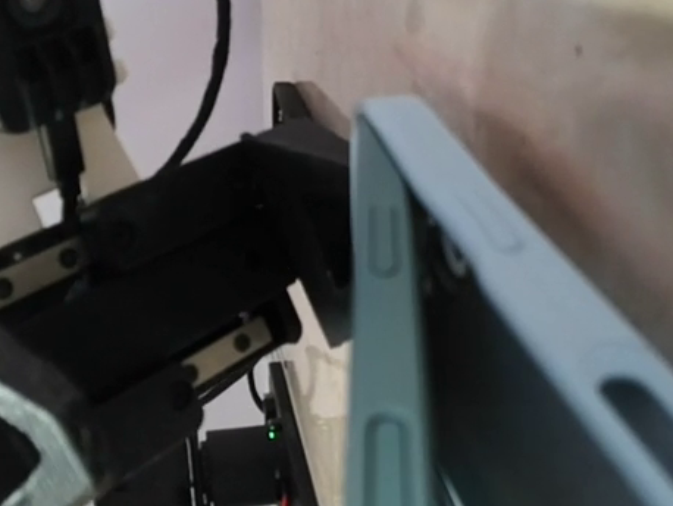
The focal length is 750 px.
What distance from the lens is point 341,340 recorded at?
21.7 centimetres

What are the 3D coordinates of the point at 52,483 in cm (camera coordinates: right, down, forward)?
(-4.8, 3.8, 11.9)

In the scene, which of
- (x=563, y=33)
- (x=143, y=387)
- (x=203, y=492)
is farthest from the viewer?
(x=203, y=492)

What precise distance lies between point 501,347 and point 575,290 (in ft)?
0.033

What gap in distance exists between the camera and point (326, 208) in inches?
8.31

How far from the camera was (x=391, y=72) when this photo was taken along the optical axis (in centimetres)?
22.7

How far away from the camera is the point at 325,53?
333 mm

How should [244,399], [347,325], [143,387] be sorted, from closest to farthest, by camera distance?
[143,387] → [347,325] → [244,399]

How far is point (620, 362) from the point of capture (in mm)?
69

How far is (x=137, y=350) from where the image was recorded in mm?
199

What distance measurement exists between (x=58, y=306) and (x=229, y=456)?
0.378 metres

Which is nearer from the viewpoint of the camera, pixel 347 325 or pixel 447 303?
pixel 447 303

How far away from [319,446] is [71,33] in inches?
12.72

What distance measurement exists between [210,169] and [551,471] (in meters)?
0.154

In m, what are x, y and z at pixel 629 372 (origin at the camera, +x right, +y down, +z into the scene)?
(0.028, 0.011, 0.067)

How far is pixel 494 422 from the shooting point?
86mm

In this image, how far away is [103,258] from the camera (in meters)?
0.195

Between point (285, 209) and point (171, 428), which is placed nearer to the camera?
point (171, 428)

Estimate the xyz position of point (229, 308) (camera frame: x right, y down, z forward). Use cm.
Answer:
(-3.1, 1.6, 21.6)

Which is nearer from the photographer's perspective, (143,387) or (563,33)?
(563,33)

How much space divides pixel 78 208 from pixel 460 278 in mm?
146

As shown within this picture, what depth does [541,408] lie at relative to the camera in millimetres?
73

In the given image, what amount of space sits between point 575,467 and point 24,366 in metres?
0.092
